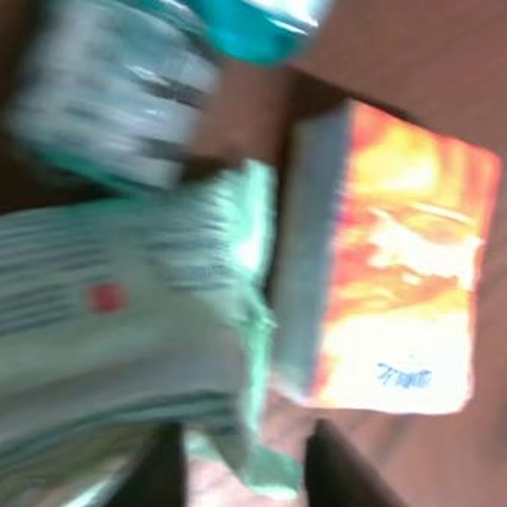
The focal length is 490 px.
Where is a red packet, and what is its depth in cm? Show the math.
Pixel: (391, 195)
Endpoints: (363, 407), (400, 121)
Size in pixels = sqrt((400 - 363)^2 + (407 - 121)^2) = 288 px
Actual size ≈ 6.9 cm
Distance from the camera = focal length * actual size / size in pixels = 490 * 6.9 / 288 = 11.7 cm
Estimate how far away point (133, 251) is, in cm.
9.4
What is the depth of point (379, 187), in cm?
11.5
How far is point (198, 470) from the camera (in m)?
0.133
